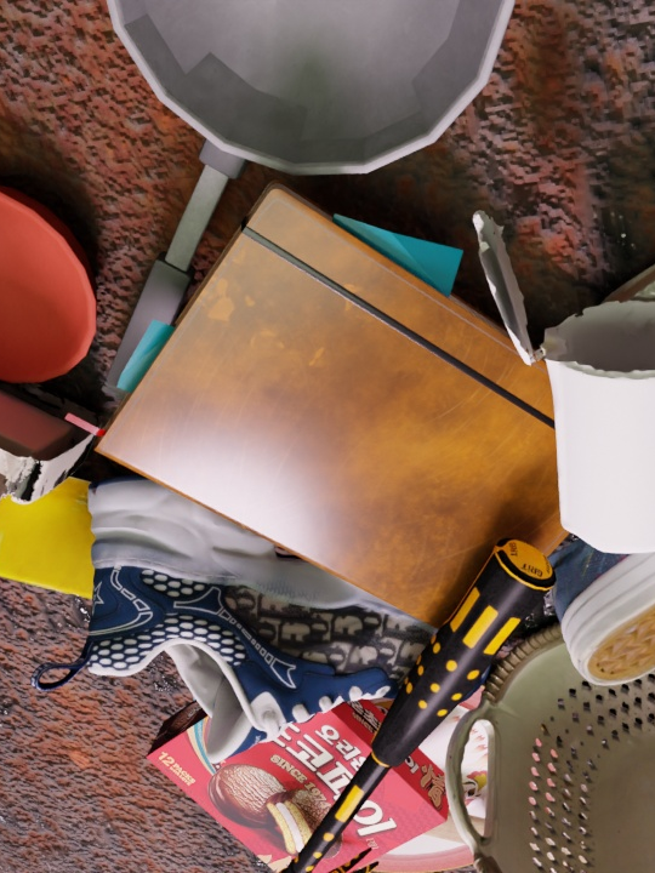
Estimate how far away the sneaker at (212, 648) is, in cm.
63.4
